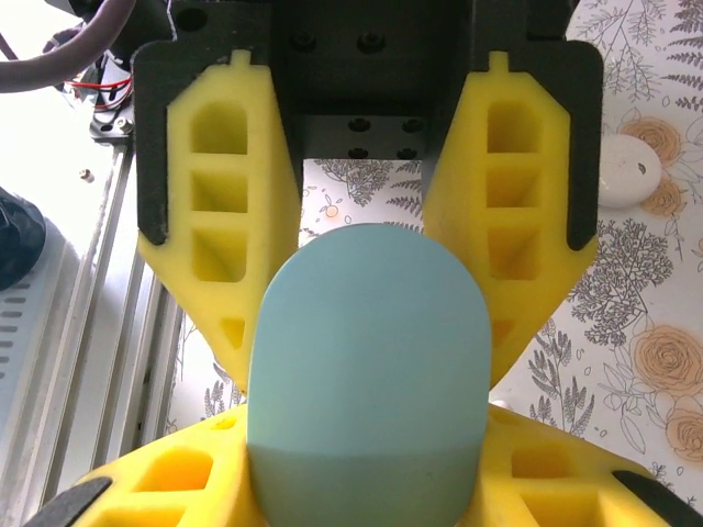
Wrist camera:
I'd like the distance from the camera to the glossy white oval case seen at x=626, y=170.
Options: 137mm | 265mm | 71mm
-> 265mm
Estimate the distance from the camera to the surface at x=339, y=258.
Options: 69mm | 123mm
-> 69mm
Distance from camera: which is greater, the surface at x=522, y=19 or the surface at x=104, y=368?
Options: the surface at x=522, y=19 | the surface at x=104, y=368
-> the surface at x=104, y=368
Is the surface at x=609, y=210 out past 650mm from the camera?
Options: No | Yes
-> No
